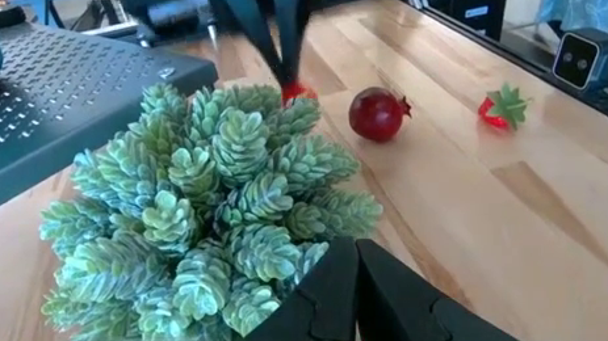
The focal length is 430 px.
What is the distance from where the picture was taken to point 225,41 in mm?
720

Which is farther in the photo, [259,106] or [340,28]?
[340,28]

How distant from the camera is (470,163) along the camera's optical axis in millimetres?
365

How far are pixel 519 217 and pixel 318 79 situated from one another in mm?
316

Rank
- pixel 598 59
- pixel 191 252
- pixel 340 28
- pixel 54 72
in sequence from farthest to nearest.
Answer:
1. pixel 340 28
2. pixel 598 59
3. pixel 54 72
4. pixel 191 252

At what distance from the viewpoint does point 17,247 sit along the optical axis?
14.38 inches

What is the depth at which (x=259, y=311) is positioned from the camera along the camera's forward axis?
0.149 m

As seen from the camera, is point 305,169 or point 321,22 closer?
point 305,169

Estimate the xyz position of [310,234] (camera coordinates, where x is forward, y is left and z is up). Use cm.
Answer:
(17.4, -0.3, -2.6)

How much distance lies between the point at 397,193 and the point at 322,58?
12.40 inches

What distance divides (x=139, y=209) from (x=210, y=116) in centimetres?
4.8

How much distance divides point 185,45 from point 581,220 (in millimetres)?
644

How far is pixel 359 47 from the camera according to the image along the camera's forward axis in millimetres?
616

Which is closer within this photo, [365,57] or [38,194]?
[38,194]

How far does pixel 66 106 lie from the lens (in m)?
0.224

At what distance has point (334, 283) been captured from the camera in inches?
3.03

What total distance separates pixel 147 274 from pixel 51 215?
0.194 feet

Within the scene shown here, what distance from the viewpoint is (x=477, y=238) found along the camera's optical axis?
296mm

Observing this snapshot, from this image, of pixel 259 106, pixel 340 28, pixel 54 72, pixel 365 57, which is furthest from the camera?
pixel 340 28

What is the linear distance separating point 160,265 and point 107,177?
39 mm

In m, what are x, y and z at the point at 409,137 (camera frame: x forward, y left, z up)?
(0.410, -0.101, 0.032)

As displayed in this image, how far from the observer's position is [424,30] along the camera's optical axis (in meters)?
0.637

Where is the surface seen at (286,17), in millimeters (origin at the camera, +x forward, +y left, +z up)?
(301, 12, 106)
